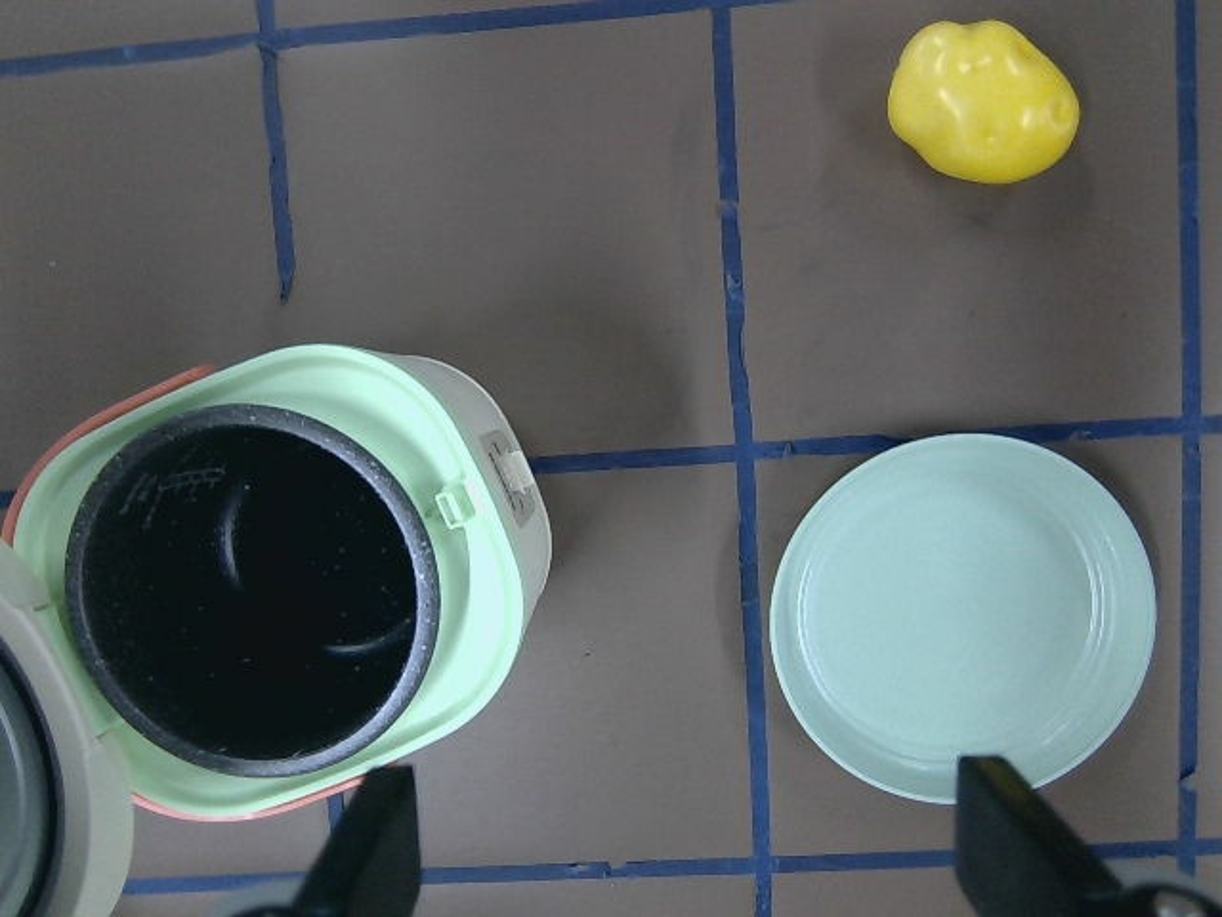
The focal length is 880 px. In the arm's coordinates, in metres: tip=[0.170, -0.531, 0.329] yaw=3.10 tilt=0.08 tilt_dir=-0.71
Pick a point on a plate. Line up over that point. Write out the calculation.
Plate: pixel (965, 591)
Where the gripper would land: (675, 535)
Error right in the picture ≈ 0.156 m
Error up in the picture ≈ -0.032 m
Picture right, in the arm's axes = (cos(yaw), sin(yaw)) = (cos(3.10), sin(3.10)) = (-0.999, 0.042)
Picture up, in the arm's axes = (-sin(yaw), cos(yaw)) = (-0.042, -0.999)
Move = error right · picture right + error up · picture up = 0.156 · (-0.999, 0.042) + (-0.032) · (-0.042, -0.999) = (-0.154, 0.039) m
Goal = tip + move = (0.170, -0.531) + (-0.154, 0.039) = (0.016, -0.492) m
Length of the move = √((-0.154)² + 0.039²) = 0.159 m
Already lined up (within 0.02 m)? 0.159 ≥ 0.02, so no
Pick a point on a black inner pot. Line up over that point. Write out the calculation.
Black inner pot: pixel (252, 577)
Where the gripper would land: (675, 535)
Error right in the picture ≈ -0.206 m
Error up in the picture ≈ -0.008 m
Picture right, in the arm's axes = (cos(yaw), sin(yaw)) = (cos(3.10), sin(3.10)) = (-0.999, 0.042)
Picture up, in the arm's axes = (-sin(yaw), cos(yaw)) = (-0.042, -0.999)
Move = error right · picture right + error up · picture up = -0.206 · (-0.999, 0.042) + (-0.008) · (-0.042, -0.999) = (0.206, -0.001) m
Goal = tip + move = (0.170, -0.531) + (0.206, -0.001) = (0.376, -0.532) m
Length of the move = √(0.206² + (-0.001)²) = 0.206 m
Already lined up (within 0.02 m)? 0.206 ≥ 0.02, so no
